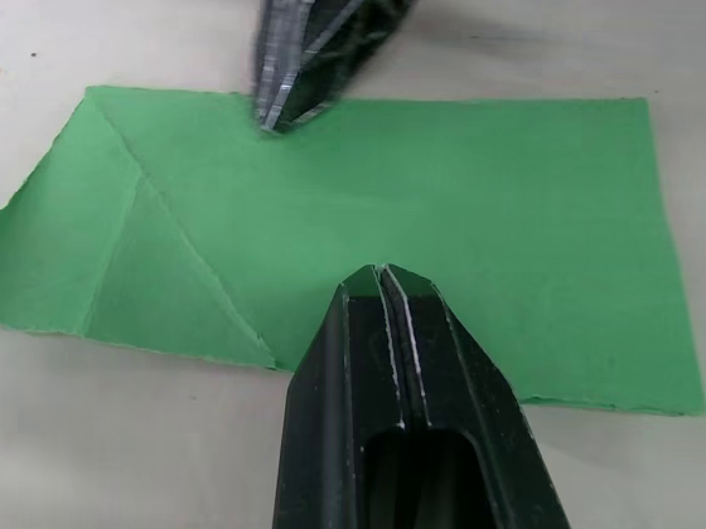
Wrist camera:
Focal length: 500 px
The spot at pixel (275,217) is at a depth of 111 mm.
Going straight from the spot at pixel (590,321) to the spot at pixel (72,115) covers 139 mm.
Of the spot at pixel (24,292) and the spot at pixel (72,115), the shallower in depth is the spot at pixel (24,292).
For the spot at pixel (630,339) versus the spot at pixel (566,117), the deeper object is the spot at pixel (566,117).
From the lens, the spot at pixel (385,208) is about 110 mm away.
